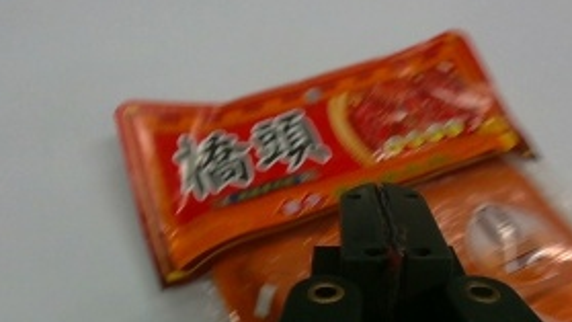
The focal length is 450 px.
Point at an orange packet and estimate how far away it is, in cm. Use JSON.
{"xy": [244, 165], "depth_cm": 19.9}
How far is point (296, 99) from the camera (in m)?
0.223
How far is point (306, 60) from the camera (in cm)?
26.5
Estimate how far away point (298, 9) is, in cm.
29.9
